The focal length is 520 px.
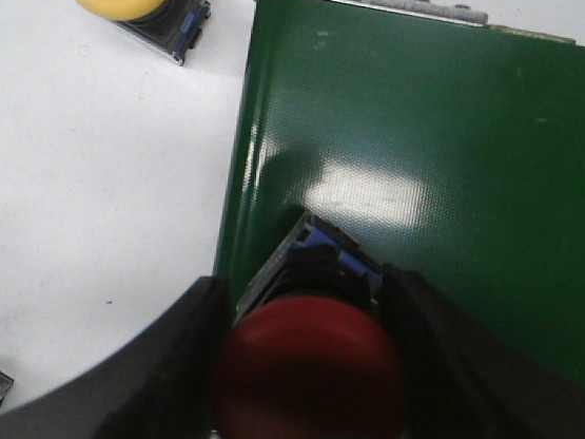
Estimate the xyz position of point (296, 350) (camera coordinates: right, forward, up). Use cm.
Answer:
(0.1, 9.7, -2.4)

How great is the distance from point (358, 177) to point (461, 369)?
4.08 inches

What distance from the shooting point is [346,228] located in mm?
180

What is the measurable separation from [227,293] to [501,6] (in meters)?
0.204

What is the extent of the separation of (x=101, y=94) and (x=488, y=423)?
22.4cm

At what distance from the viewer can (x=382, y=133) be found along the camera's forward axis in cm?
17.7

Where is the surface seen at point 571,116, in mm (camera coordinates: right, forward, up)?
(97, 177, 36)

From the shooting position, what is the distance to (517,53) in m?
0.175

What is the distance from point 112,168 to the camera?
246 mm

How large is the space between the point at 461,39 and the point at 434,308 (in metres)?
0.111

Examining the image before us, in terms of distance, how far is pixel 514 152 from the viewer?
0.178 meters

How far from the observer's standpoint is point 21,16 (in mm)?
240

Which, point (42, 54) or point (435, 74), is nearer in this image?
point (435, 74)

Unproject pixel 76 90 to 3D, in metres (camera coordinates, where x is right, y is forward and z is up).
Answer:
(-0.101, 0.243, 0.061)

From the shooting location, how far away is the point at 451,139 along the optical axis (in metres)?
0.177

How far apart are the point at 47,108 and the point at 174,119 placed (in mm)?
59

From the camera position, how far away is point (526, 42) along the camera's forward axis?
0.174 metres

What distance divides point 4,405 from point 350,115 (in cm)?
21.4

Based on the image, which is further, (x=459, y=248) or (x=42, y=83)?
(x=42, y=83)

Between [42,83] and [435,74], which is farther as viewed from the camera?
[42,83]

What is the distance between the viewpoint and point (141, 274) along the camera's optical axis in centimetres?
25.0
